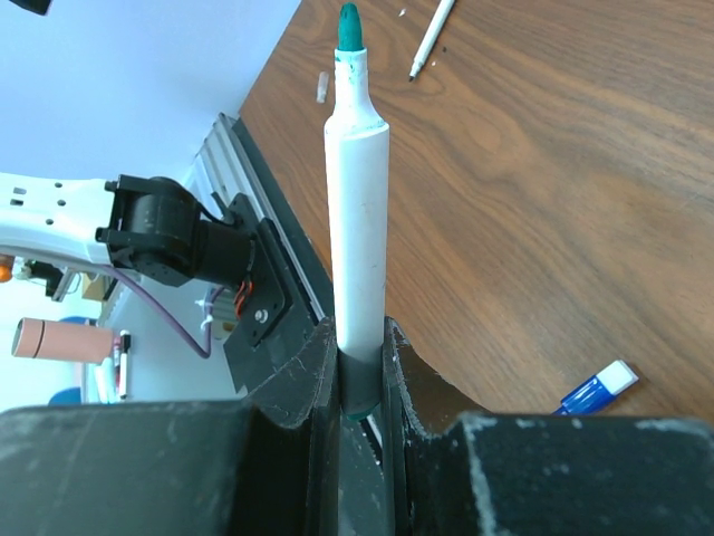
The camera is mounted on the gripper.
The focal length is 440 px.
Given the spot at column 148, row 446 and the spot at column 550, row 270, return the one closer to the camera. Format: JSON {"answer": "spot at column 148, row 446"}
Please compute the straight-line distance between the spot at column 557, row 188 and the spot at column 602, row 309. I need it in m. Format: JSON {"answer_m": 0.08}
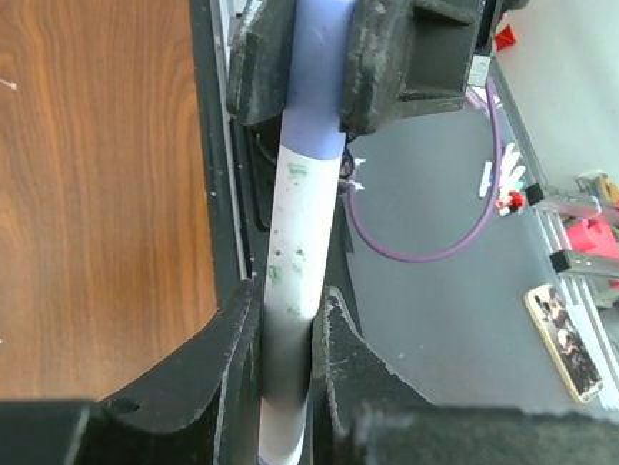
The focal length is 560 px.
Given the spot at column 335, row 381 and the spot at column 280, row 435, return the one closer to the camera. Format: JSON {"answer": "spot at column 335, row 381"}
Please compute the straight-line distance between the spot at column 539, row 282 and the spot at column 280, row 435. I need it in m. Format: JSON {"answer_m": 0.73}
